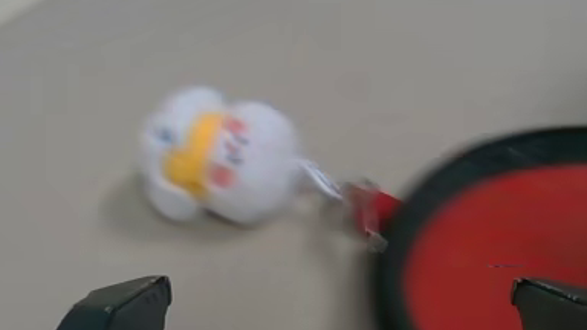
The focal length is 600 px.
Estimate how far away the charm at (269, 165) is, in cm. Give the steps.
Actual size ≈ 4.5 cm
Edge pixels: (261, 221), (278, 112)
Apparent size = √((278 - 261)² + (221 - 112)²) = 110 px
Depth = focal length × actual size / apparent size = 600 × 4.5 / 110 = 24.5 cm
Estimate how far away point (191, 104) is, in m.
0.235
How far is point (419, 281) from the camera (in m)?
0.202
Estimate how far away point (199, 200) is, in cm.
24.1
